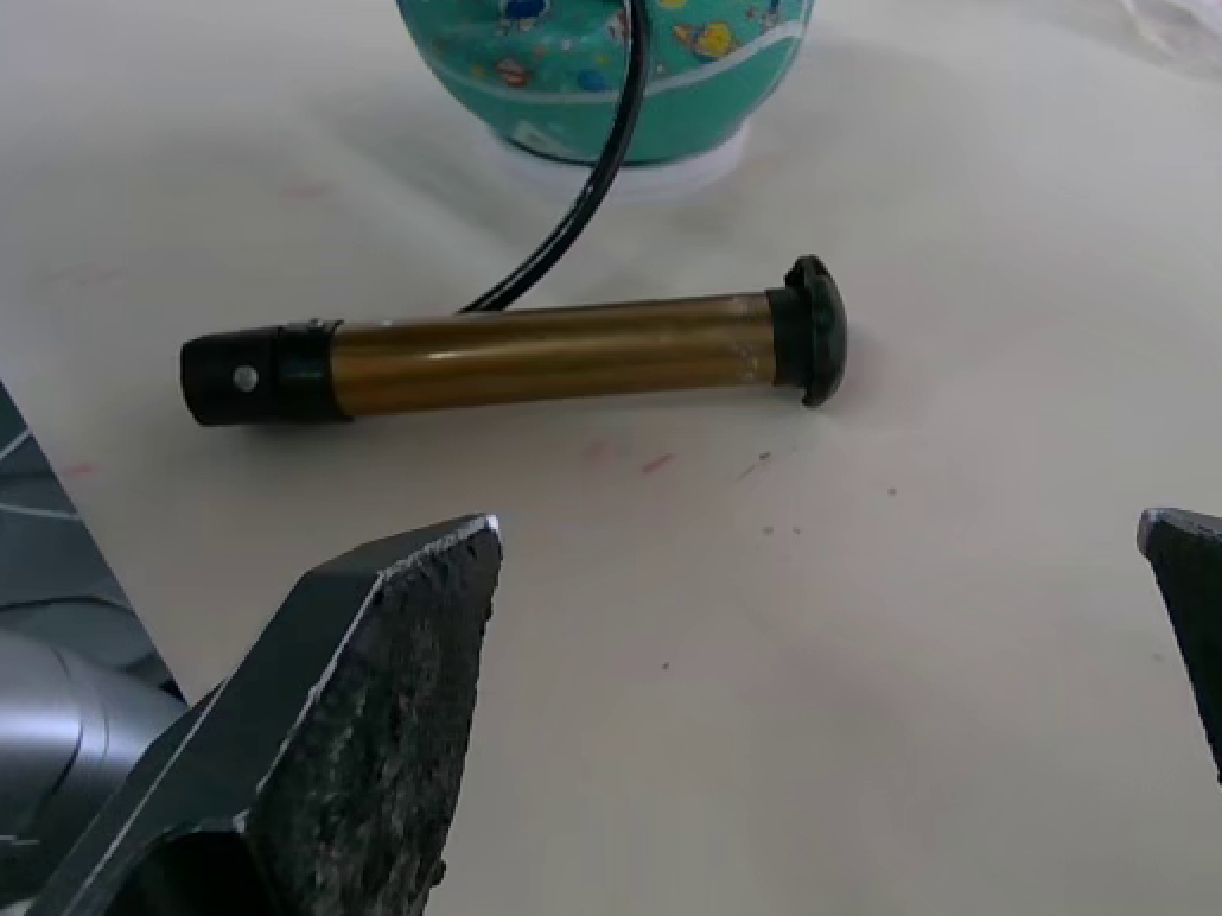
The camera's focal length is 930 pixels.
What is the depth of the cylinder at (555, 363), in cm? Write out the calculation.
Actual span ~ 19.0 cm
Edges: (193, 411), (842, 326)
Apparent span = sqrt((842 - 193)**2 + (411 - 326)**2) = 655 px
Depth = focal length * actual span / apparent span = 930 * 19.0 / 655 = 27.0 cm
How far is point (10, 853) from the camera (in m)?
0.391
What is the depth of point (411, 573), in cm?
7.6
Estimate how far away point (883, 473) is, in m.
0.276
